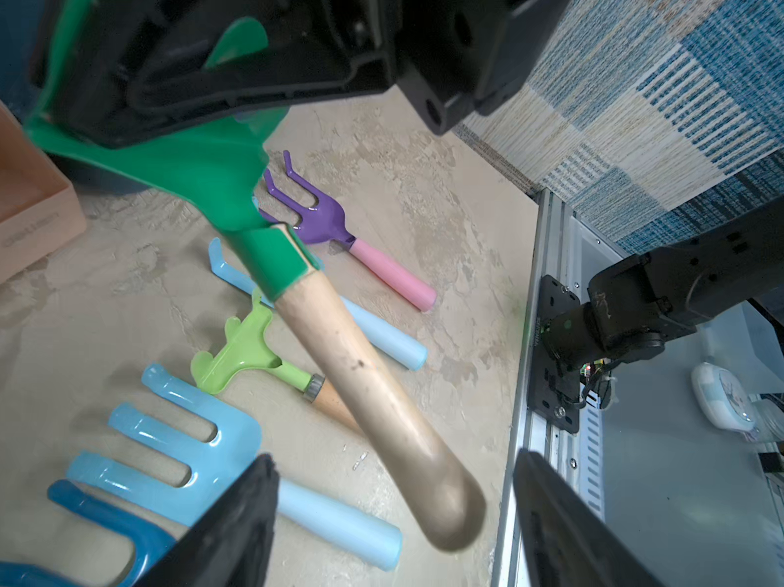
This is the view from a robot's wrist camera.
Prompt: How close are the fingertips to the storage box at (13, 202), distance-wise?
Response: 0.302m.

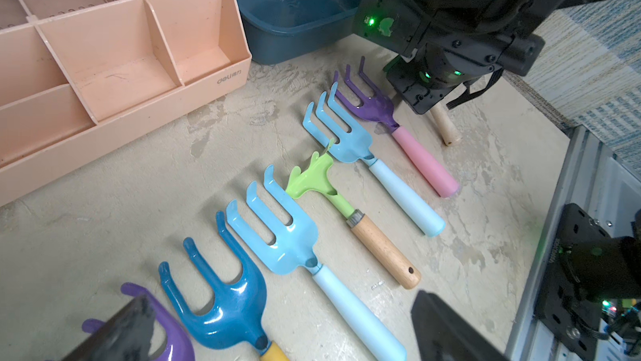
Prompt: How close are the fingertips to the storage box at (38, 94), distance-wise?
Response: 0.226m.

